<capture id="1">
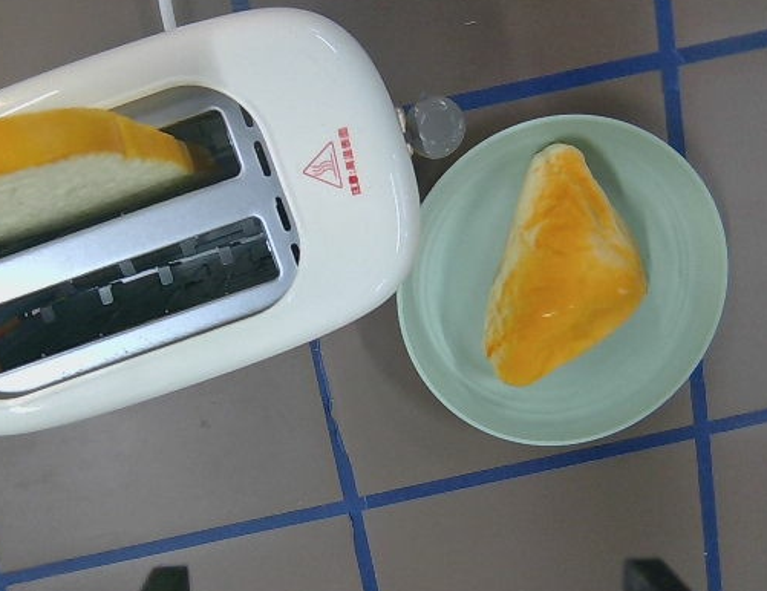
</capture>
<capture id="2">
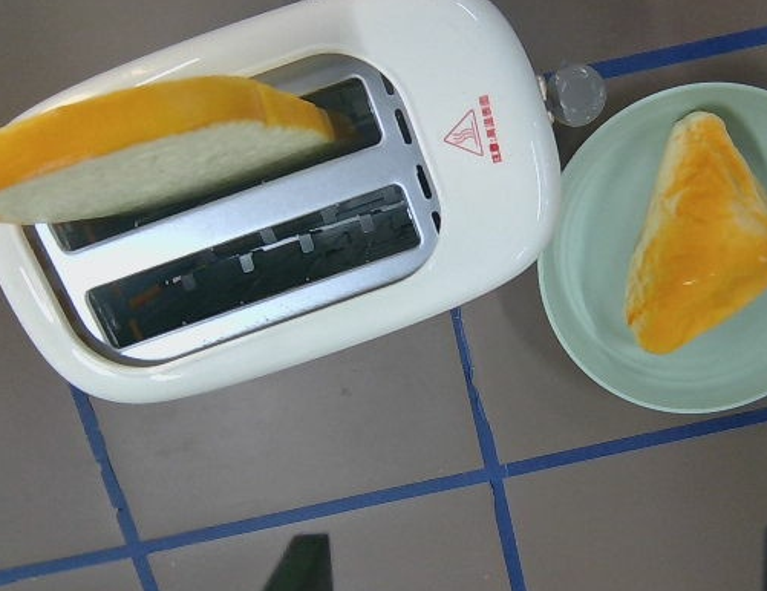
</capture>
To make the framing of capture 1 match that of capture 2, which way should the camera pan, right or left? Left
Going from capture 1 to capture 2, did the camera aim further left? Yes
